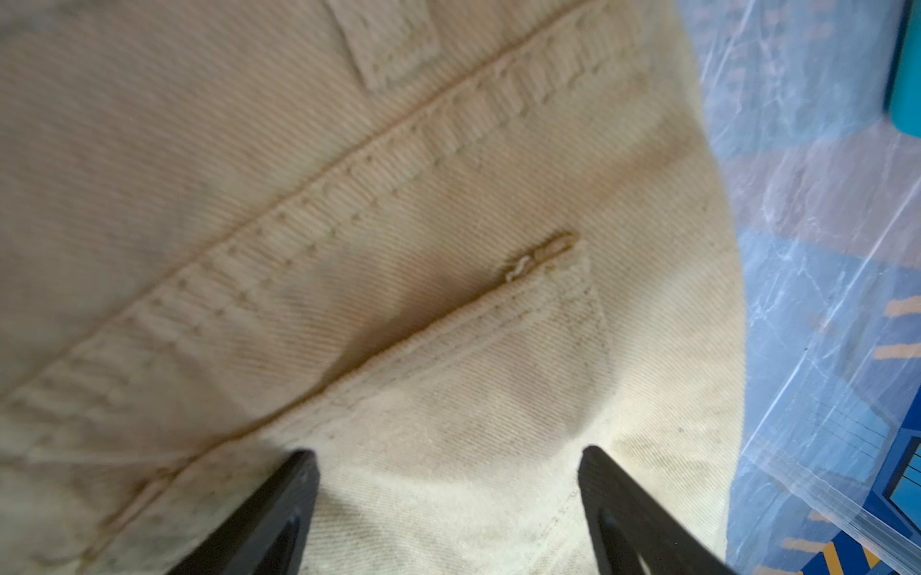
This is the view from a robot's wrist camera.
Operator: For the cloth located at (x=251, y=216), what's the left/right correction for the gripper, in inches?
Robot: The side-to-side move that centers the gripper on the cloth is 1.7in to the left.
Operator: Please tell me the depth of the cloth as seen from the camera. Report lengths in inches.
Robot: Looking through the camera, the cloth is about 2.7in away.
Operator: In the wrist-mounted camera's frame, is an up or a down shift needed to point at the cloth?
Robot: From the wrist cam's viewpoint, getting the tool on the cloth means going up.
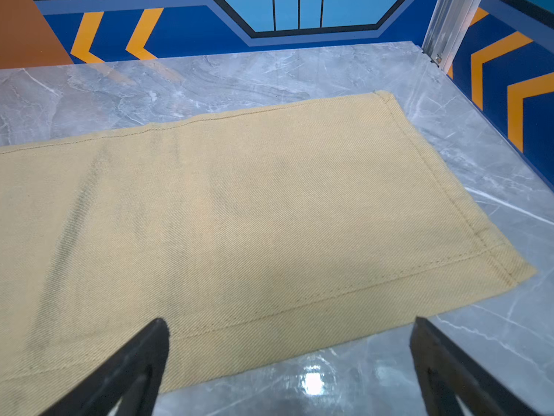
Operator: For the cloth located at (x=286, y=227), what's the left/right correction for the gripper, in inches?
Robot: The side-to-side move that centers the gripper on the cloth is 0.2in to the left.
Operator: Please tell me the depth of the cloth as seen from the camera. Report lengths in inches.
Robot: Looking through the camera, the cloth is about 7.8in away.
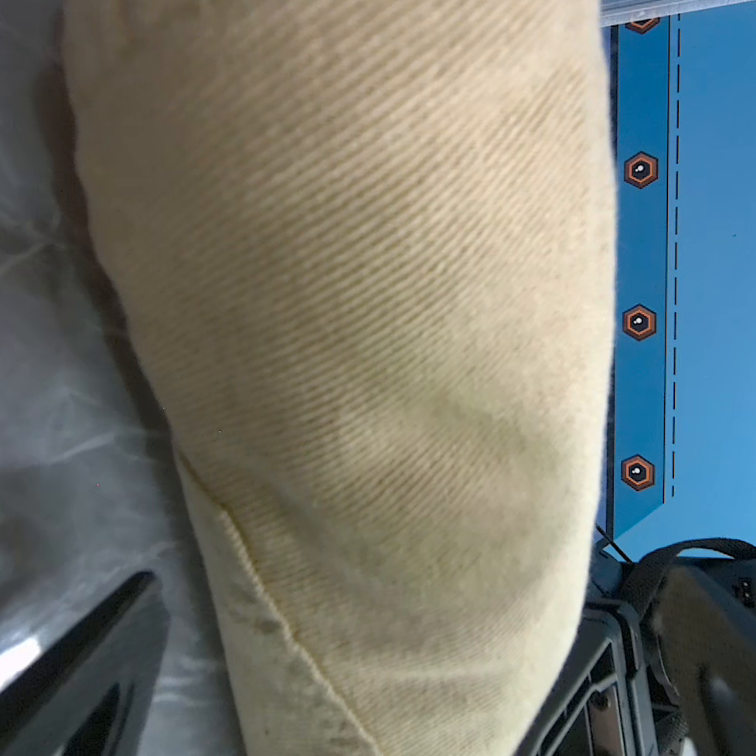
Operator: For the ribbed cloth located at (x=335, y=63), what's the left/right correction for the gripper, in inches?
Robot: The side-to-side move that centers the gripper on the ribbed cloth is 0.4in to the left.
Operator: Please tell me the depth of the ribbed cloth as seen from the camera. Report lengths in inches.
Robot: Looking through the camera, the ribbed cloth is about 2.2in away.
